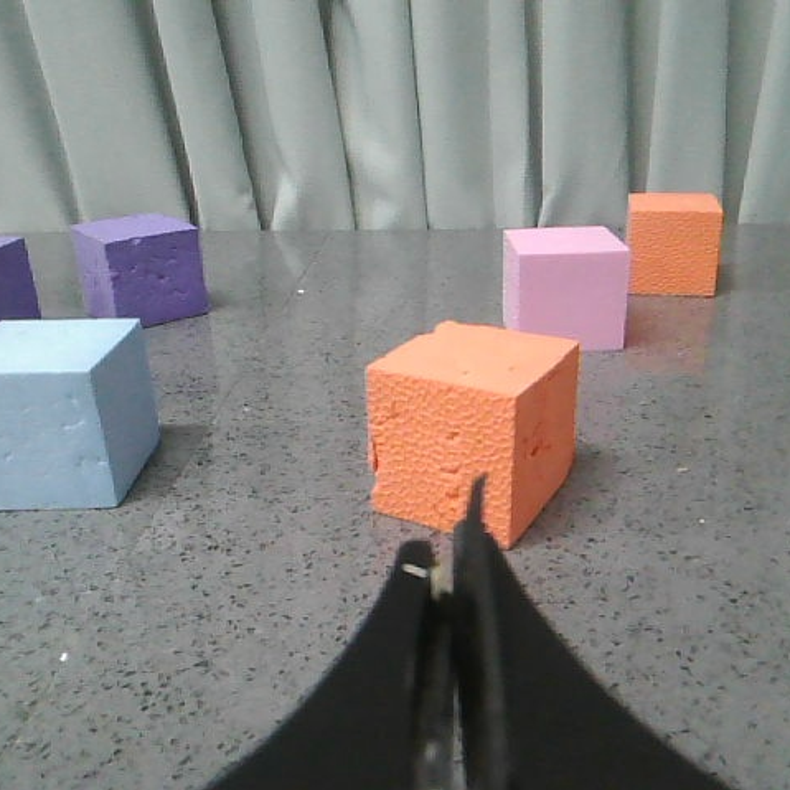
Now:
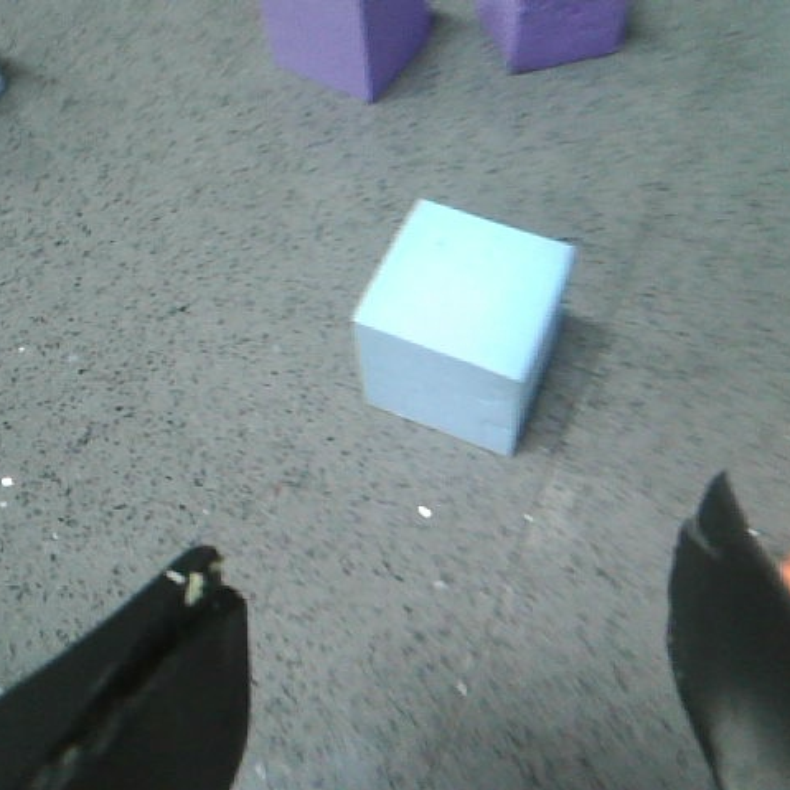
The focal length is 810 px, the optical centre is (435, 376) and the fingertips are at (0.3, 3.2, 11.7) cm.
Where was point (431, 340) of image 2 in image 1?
[3, 369]
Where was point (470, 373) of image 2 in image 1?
[47, 388]
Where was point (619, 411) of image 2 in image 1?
[224, 462]
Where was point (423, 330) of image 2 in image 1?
out of view
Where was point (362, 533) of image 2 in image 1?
out of view
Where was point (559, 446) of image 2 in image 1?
[168, 490]
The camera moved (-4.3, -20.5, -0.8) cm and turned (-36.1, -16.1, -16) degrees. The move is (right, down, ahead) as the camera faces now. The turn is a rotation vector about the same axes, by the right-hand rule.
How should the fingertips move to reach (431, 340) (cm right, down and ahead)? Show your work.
Match in image 1: (3, 369)
Lens distortion: small
With the camera's turn undone = (3, 369) rotated by (36.1, 16.1, 16) degrees = (292, -306)
Disparity in y = -306 - 340 = -646 px
Pixels from centre = -306 - 376 = -682 px
Depth = (focal length × move down - pixels from centre × move ahead) / disparity = (810 × (-20.5) - (-682) × (-0.8)) / (-646) = (-16605 - 545.6) / (-646) = -17150.6 / (-646) = 26.5 cm
Right of the camera = (x - centre x) × depth / focal length = (431 - 435) × 26.5 / 810 = -0.1 cm
Down from the camera = (y - centre y) × depth / focal length = (340 - 376) × 26.5 / 810 = -1.2 cm
From the fingertips = (right, down, depth) - fingertips = (-0.1, -1.2, 26.5) - (0.3, 3.2, 11.7) = (-0.4, -4.4, 14.8) cm
Between the fingers? no
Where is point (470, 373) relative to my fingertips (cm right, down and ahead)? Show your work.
Match in image 1: (47, 388)
Lens distortion: small
With the camera's turn undone = (47, 388) rotated by (36.1, 16.1, 16) degrees = (336, -268)
Disparity in y = -268 - 373 = -641 px
Pixels from centre = -268 - 376 = -644 px
Depth = (focal length × move down - pixels from centre × move ahead) / disparity = (810 × (-20.5) - (-644) × (-0.8)) / (-641) = (-16605 - 515.2) / (-641) = -17120.2 / (-641) = 26.7 cm
Right of the camera = (x - centre x) × depth / focal length = (470 - 435) × 26.7 / 810 = 1.2 cm
Down from the camera = (y - centre y) × depth / focal length = (373 - 376) × 26.7 / 810 = -0.1 cm
From the fingertips = (right, down, depth) - fingertips = (1.2, -0.1, 26.7) - (0.3, 3.2, 11.7) = (0.9, -3.3, 15.0) cm
Between the fingers? no
